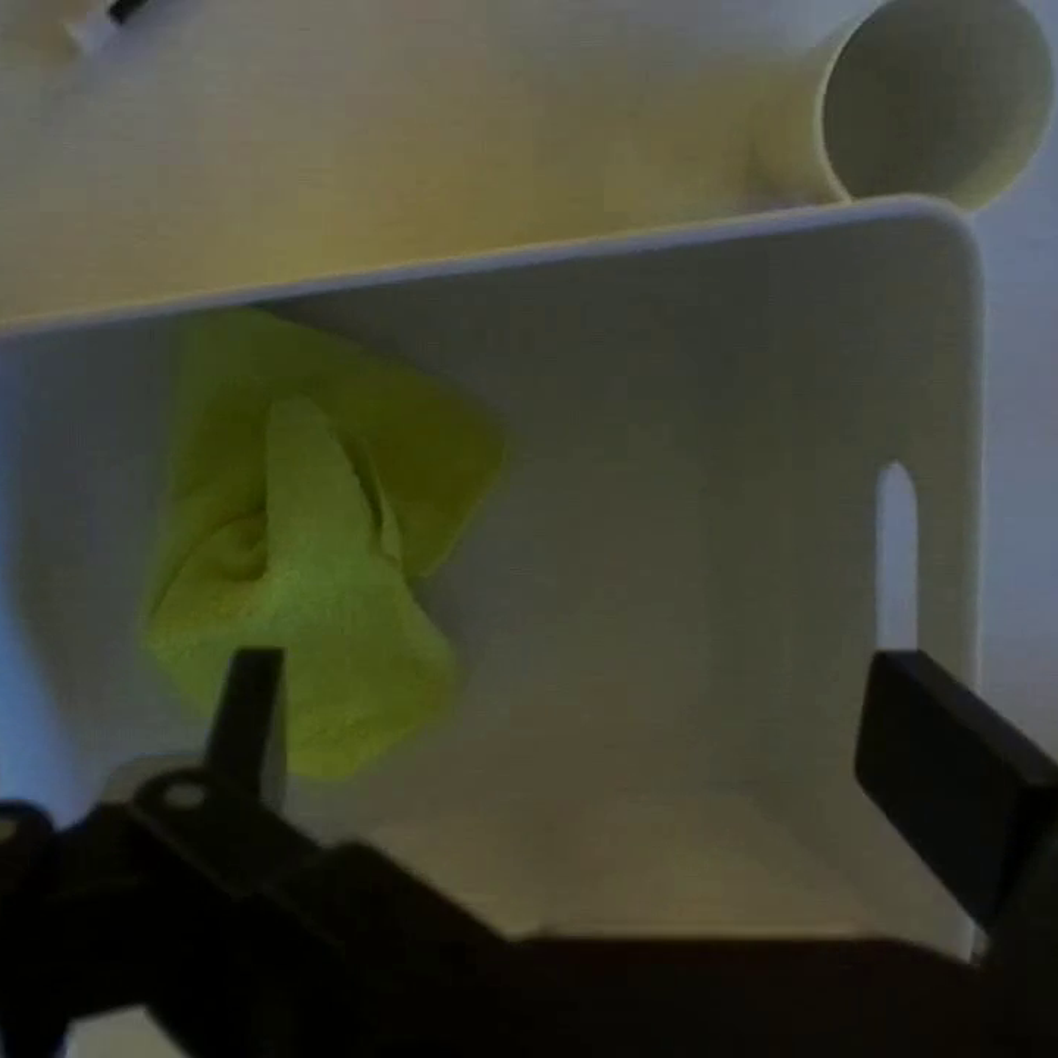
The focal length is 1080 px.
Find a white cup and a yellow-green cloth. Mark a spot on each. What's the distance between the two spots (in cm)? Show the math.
White cup: at (907, 115), depth: about 42.3 cm
Yellow-green cloth: at (340, 457), depth: about 46.8 cm
Difference across the image: about 25.9 cm
Depth difference = 46.8 - 42.3 = 4.5 cm
Straight-line distance = sqrt(difference across the image^2 + depth difference^2) = sqrt(25.9^2 + 4.5^2) = 26.3 cm
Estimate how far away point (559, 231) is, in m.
0.486
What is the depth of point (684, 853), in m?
0.514
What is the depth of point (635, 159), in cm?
47.7
